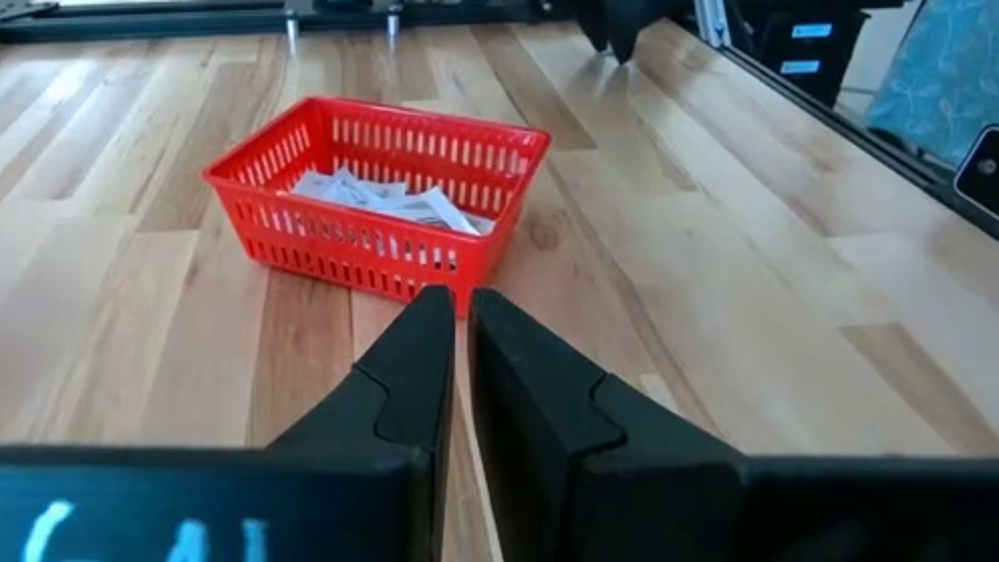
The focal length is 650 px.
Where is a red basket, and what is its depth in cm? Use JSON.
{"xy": [385, 254], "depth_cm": 30.1}
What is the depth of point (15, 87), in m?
0.592
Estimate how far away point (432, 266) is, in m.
0.294
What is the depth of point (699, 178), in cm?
42.5
